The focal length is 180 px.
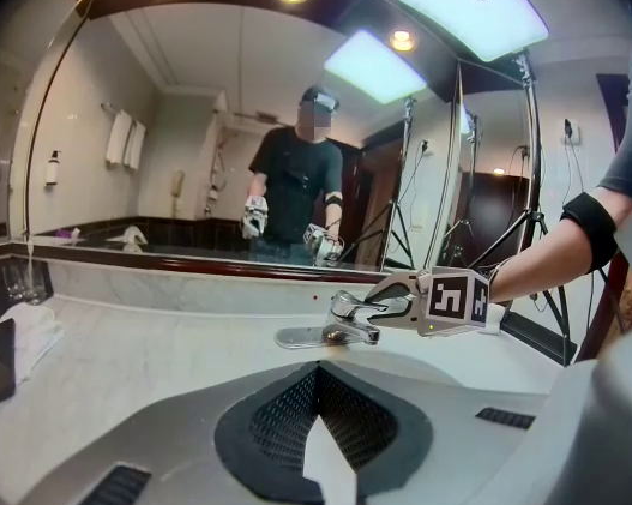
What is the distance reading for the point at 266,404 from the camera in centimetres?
5.7

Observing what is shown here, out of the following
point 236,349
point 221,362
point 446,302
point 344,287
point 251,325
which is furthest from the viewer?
point 344,287

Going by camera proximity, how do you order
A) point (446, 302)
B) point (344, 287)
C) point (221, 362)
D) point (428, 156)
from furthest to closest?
1. point (428, 156)
2. point (344, 287)
3. point (221, 362)
4. point (446, 302)

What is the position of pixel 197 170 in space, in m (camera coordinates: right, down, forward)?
(-1.026, -0.732, 1.360)

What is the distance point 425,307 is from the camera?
23.2cm

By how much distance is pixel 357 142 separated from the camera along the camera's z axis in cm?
169.4

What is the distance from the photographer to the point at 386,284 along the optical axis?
313 mm

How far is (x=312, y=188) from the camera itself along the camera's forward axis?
3.330ft

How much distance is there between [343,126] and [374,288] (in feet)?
6.12

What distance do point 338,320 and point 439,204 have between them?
904 millimetres

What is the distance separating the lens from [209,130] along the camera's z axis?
131.7 centimetres

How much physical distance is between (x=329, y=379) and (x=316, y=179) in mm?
1041

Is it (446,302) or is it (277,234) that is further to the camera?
(277,234)

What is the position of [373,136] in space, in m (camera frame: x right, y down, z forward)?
(0.562, -1.158, 1.605)

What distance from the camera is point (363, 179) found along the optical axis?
6.314ft

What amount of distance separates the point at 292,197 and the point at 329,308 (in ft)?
2.33

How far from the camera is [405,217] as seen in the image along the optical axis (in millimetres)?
1043

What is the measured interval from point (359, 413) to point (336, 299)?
0.31 meters

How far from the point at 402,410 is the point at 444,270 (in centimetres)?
21.4

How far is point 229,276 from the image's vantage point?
1.203 ft

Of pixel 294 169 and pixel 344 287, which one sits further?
pixel 294 169

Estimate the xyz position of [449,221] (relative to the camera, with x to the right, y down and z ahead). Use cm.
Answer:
(69.1, -17.5, 82.1)

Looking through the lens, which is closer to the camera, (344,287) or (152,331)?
(152,331)
